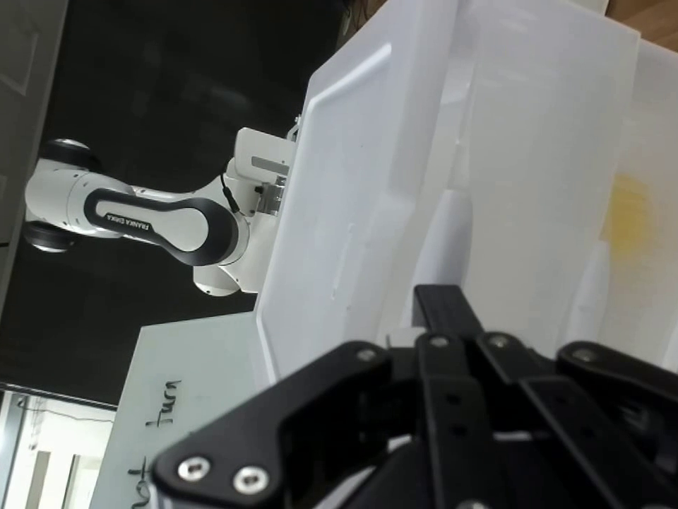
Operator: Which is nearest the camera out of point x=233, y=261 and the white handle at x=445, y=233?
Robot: The white handle at x=445, y=233 is closer to the camera.
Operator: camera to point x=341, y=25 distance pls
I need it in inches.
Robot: Maybe 85.5 inches.
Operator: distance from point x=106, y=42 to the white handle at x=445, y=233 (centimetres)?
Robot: The distance is about 215.8 centimetres.
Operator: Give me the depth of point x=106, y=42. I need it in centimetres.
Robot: 198.9 centimetres or so.
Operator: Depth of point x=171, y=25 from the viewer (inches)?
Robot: Its depth is about 80.6 inches.
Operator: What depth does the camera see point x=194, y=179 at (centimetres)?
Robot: Its depth is about 212.5 centimetres.
